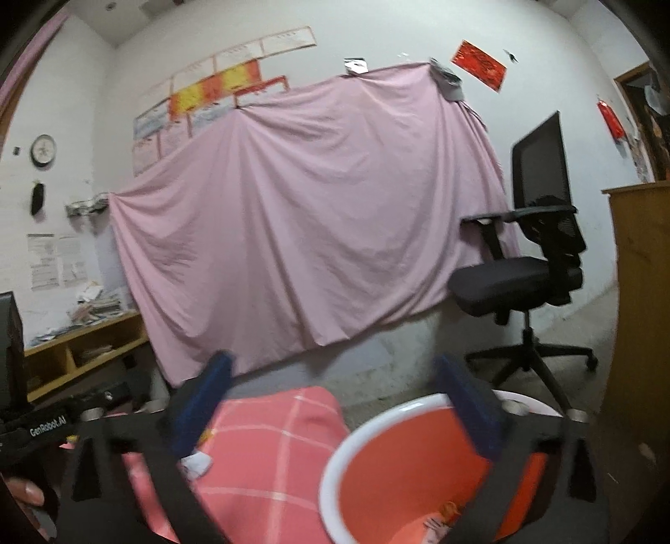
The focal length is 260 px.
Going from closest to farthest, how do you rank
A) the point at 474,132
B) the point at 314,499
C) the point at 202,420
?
the point at 202,420, the point at 314,499, the point at 474,132

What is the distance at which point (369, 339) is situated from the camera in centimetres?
107.5

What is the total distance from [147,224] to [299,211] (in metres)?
0.775

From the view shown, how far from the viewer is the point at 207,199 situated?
101.8 centimetres

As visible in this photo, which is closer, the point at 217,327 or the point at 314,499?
the point at 314,499

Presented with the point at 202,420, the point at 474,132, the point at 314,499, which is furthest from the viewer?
the point at 474,132

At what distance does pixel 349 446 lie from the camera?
26.8 cm

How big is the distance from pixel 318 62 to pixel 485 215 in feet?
3.585

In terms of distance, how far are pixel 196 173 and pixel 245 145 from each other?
0.882 feet

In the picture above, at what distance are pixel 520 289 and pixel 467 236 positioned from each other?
1.685 ft

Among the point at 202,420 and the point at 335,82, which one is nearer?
the point at 202,420

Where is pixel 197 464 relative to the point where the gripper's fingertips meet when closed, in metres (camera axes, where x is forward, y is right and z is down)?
(0.070, -0.149, 0.167)

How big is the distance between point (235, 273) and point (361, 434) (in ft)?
2.988

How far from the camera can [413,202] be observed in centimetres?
99.7

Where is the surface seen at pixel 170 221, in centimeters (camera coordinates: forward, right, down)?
(101.2, -75.5, -26.8)

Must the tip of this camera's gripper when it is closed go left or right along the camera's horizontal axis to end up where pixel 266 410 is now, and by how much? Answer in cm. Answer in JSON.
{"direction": "left", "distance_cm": 9.6}

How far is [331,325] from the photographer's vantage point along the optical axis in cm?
102.5

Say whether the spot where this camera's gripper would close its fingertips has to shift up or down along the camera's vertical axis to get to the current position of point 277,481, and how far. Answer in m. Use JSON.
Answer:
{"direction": "down", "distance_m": 0.162}

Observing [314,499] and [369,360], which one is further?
[369,360]

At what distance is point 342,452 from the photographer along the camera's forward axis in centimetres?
25.7

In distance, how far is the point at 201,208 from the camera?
101.9 cm

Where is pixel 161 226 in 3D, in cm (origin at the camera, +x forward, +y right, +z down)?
(100.9, -81.0, -25.1)

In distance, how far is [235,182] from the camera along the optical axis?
3.319 feet

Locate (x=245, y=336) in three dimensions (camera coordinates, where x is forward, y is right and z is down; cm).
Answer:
(107.3, -38.2, 25.0)

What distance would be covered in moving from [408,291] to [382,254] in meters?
0.184

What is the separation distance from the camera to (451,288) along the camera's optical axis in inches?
33.75

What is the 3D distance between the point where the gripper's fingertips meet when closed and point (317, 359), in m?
1.011
